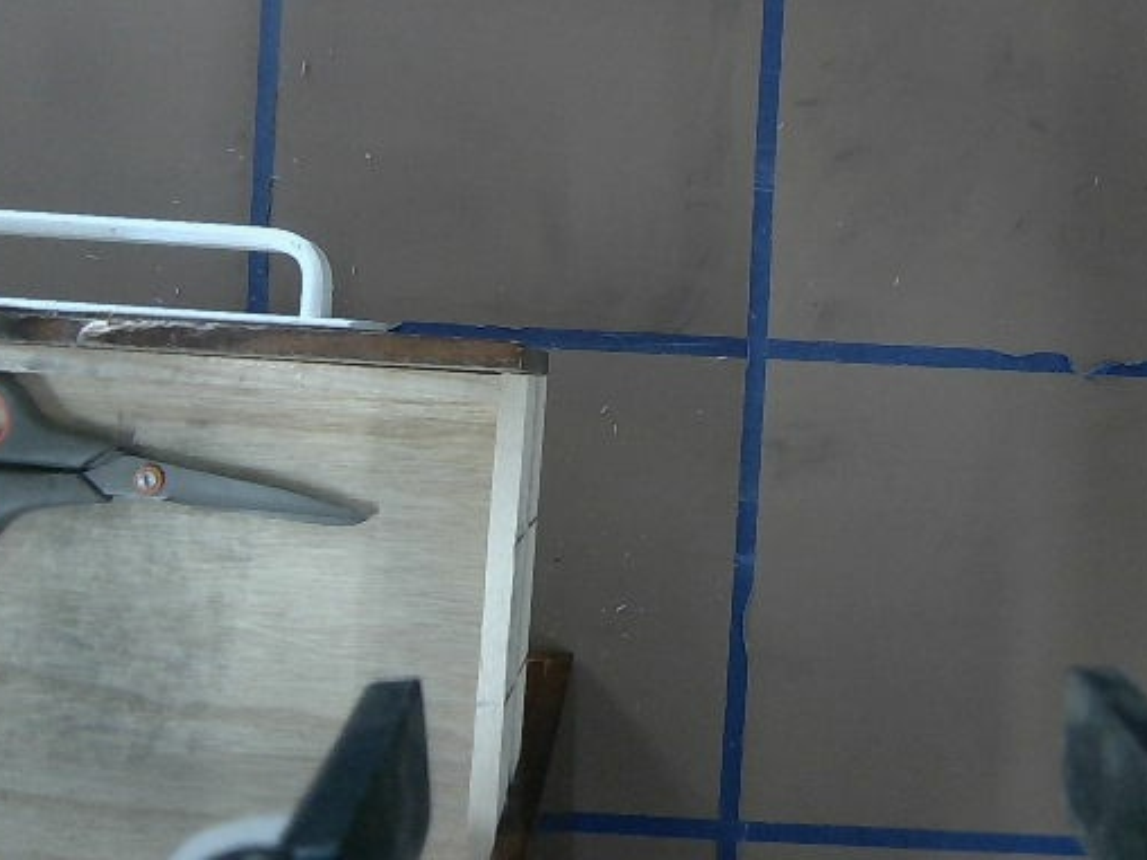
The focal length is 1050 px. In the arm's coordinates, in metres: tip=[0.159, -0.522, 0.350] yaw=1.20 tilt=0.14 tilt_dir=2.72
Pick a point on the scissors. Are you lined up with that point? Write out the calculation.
Scissors: at (5, 463)
Where the gripper would land: (688, 466)
Gap right in the image ≈ -0.255 m
Gap up in the image ≈ 0.020 m
Image right, in the arm's axes = (cos(yaw), sin(yaw)) = (cos(1.20), sin(1.20)) = (0.362, 0.932)
Image up, in the arm's axes = (-sin(yaw), cos(yaw)) = (-0.932, 0.362)
Move = gap right * image right + gap up * image up = -0.255 * (0.362, 0.932) + 0.020 * (-0.932, 0.362) = (-0.111, -0.230) m
Target = tip + move = (0.159, -0.522) + (-0.111, -0.230) = (0.048, -0.752) m
Length of the move = sqrt((-0.111)^2 + (-0.230)^2) = 0.255 m
Lined up (within 0.02 m)? 0.255 >= 0.02, so no
